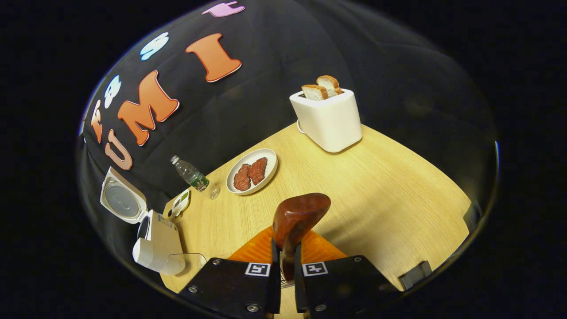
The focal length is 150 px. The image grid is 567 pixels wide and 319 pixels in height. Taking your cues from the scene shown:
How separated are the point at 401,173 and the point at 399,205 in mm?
84

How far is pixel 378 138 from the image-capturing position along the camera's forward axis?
33.0 centimetres

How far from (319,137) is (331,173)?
107mm

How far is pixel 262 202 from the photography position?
0.352m

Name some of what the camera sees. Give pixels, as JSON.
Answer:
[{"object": "water bottle", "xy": [191, 174]}, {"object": "wooden spoon", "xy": [297, 219]}]

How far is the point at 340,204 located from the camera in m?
0.254

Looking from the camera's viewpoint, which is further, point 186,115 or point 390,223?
point 186,115

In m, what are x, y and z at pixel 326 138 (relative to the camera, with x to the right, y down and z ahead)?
(0.098, -0.062, 0.323)

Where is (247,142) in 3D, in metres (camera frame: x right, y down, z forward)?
(-0.176, -0.101, 0.641)

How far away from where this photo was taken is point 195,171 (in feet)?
1.336

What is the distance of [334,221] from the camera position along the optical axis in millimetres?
231

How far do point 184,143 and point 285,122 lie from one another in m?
0.498

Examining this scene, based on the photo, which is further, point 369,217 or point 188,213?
point 188,213

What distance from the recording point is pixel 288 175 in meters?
0.388

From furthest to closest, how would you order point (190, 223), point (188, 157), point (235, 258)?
point (188, 157)
point (190, 223)
point (235, 258)

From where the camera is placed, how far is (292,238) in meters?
0.089

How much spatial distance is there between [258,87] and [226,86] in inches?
5.27

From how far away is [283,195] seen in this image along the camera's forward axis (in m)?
0.339
